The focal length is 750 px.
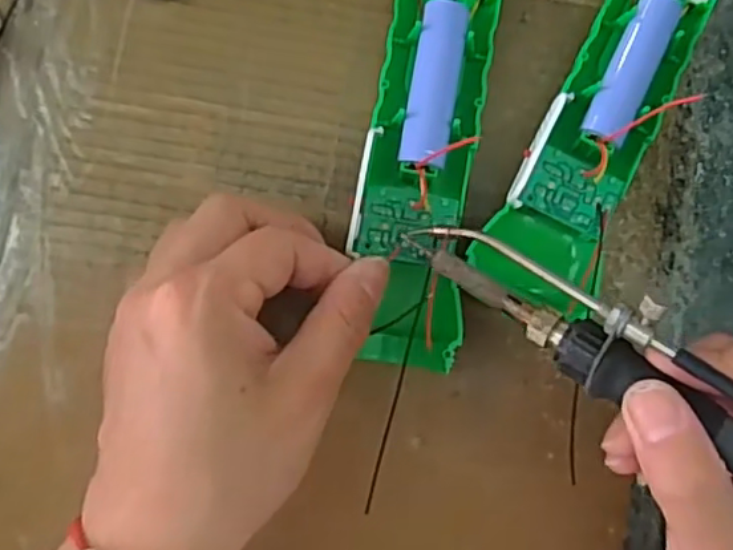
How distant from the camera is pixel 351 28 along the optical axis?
29.8 centimetres

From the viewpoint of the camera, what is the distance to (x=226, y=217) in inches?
10.09

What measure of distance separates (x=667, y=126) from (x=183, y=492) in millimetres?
227

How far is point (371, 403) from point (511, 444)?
0.193 feet

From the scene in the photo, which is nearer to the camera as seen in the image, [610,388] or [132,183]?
[610,388]

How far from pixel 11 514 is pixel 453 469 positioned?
162mm

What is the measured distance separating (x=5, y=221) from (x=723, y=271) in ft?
0.937

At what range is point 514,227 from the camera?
0.300m

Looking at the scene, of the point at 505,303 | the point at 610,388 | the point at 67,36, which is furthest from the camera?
the point at 67,36

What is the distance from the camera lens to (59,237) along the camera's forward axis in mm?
301

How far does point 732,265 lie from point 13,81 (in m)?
0.297

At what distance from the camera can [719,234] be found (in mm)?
306

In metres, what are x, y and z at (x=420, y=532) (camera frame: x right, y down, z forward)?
(0.023, 0.099, 0.306)

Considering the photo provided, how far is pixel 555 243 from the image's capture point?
294 mm

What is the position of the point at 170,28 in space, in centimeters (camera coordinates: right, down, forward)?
(-7.6, -9.8, 30.0)

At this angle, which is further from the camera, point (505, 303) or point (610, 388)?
point (505, 303)

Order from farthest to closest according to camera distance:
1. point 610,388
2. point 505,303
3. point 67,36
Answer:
point 67,36 > point 505,303 > point 610,388

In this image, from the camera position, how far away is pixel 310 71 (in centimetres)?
30.0

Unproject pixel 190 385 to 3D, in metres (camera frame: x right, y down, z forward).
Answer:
(-0.047, 0.029, 0.221)

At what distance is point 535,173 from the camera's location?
27.6 cm

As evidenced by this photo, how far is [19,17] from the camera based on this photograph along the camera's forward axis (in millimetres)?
296

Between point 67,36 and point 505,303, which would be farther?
point 67,36

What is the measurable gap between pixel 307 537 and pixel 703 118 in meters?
0.233
